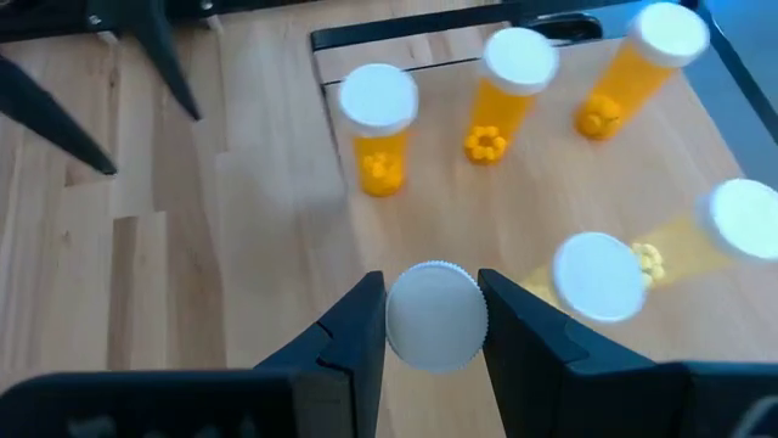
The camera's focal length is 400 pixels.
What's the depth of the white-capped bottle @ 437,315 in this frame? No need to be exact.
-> 4 inches
